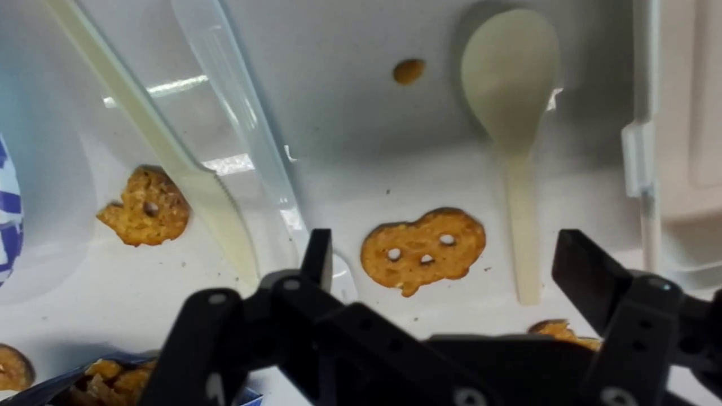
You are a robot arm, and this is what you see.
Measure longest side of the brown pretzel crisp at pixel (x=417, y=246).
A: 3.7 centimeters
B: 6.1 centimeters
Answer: B
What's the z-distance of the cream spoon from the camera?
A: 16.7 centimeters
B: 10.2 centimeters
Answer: A
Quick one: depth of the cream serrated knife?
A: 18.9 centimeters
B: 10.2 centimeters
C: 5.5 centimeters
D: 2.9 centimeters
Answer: A
